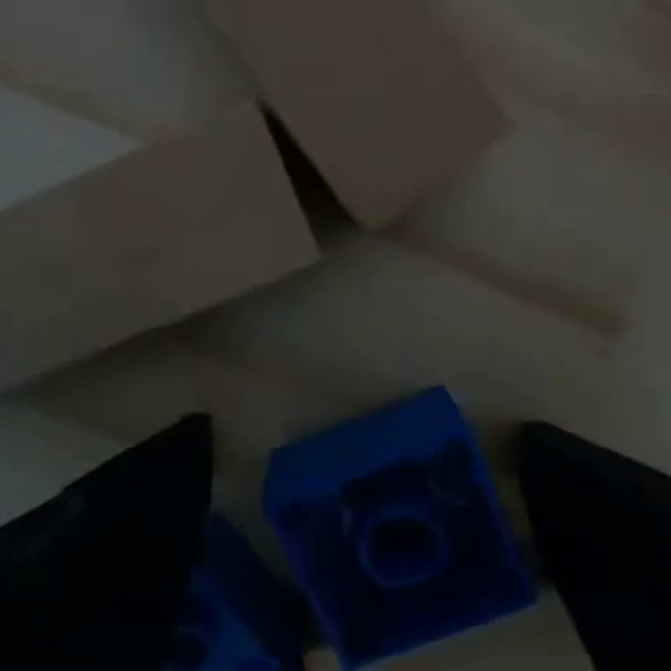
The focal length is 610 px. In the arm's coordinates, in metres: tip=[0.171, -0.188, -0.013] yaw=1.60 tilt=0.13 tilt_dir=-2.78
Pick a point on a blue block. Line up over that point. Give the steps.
Blue block: pixel (394, 526)
Spot straight below the gripper: (372, 441)
Offset right in the image ≈ 0.003 m
Offset up in the image ≈ -0.008 m
Image right, in the arm's axes = (cos(yaw), sin(yaw)) = (cos(1.60), sin(1.60)) = (-0.029, 1.000)
Image up, in the arm's axes = (-sin(yaw), cos(yaw)) = (-1.000, -0.029)
Move = offset right × image right + offset up × image up = 0.003 × (-0.029, 1.000) + (-0.008) × (-1.000, -0.029) = (0.008, 0.003) m
Target = tip + move = (0.171, -0.188) + (0.008, 0.003) = (0.179, -0.185) m
Distance to move = √(0.008² + 0.003²) = 0.009 m
Lined up before moving (within 0.02 m)? 0.009 < 0.02, so yes
